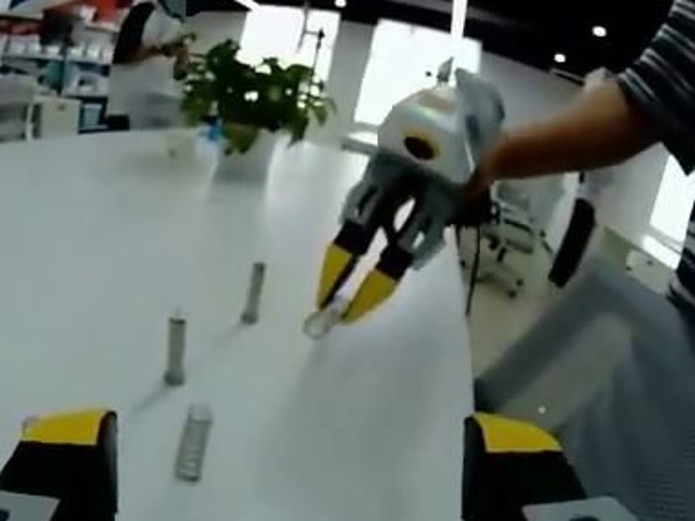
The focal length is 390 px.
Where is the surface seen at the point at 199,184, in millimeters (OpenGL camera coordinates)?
(-305, 157, -749)

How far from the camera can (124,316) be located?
29.9 cm

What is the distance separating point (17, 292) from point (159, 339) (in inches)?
6.27

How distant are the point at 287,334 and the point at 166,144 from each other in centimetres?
103.1

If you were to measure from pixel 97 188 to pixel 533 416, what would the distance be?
0.726 metres

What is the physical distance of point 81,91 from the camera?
11.162 feet

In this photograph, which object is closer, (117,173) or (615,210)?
(117,173)

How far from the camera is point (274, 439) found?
0.232m

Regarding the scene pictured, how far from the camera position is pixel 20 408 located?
168 mm

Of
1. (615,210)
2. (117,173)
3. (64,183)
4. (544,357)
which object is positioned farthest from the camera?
(615,210)

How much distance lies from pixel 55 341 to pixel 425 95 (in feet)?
1.092

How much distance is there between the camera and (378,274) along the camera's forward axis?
27.5 centimetres

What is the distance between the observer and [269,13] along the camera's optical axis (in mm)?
4491

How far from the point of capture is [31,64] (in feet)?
9.397

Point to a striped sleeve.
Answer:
(663, 64)

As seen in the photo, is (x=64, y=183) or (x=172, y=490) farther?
(x=64, y=183)

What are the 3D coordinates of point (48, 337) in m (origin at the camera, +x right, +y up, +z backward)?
(-0.234, -0.067, -0.235)

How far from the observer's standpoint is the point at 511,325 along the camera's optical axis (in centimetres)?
250.8
